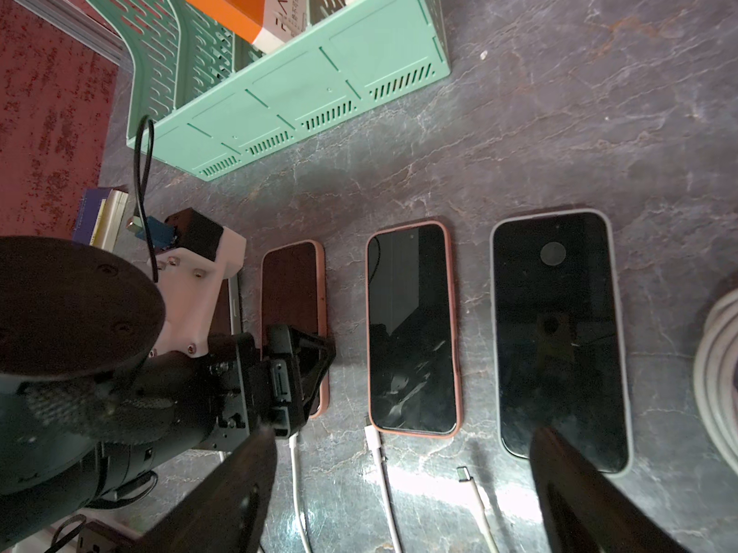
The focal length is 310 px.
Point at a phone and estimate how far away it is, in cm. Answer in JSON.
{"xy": [414, 396], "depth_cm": 23.5}
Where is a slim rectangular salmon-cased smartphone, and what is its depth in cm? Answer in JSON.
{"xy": [294, 296], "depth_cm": 30.1}
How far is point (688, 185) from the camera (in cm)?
19.2
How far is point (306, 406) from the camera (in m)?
0.227
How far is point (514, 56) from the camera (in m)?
0.255
